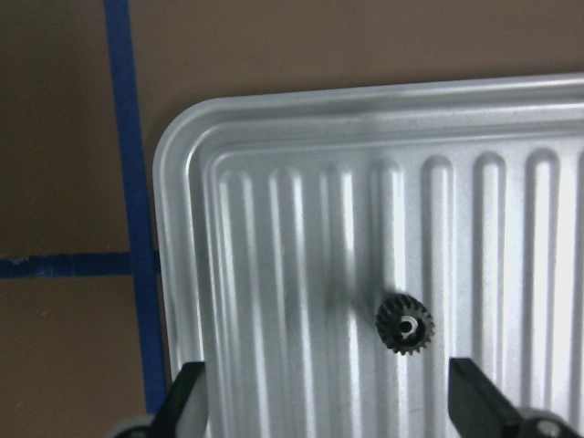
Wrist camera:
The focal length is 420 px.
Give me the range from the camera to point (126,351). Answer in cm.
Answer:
18.4
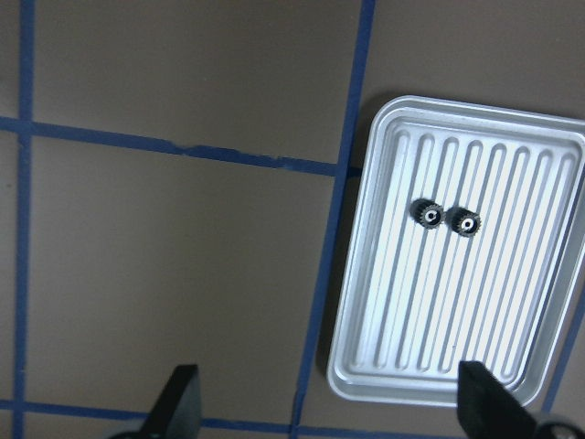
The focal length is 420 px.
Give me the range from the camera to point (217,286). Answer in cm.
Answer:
34.9
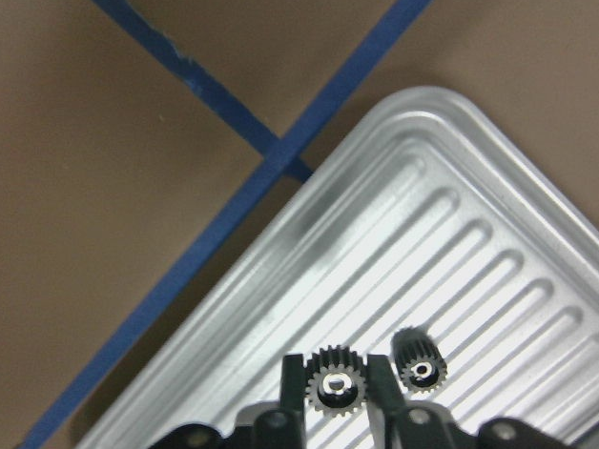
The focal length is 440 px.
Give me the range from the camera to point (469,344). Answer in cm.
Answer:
22.6
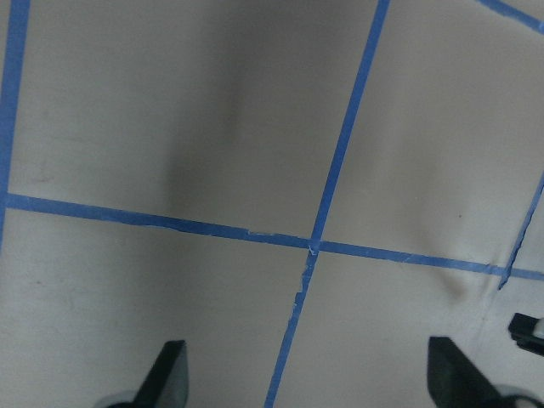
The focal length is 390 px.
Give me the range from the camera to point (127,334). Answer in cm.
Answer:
32.0
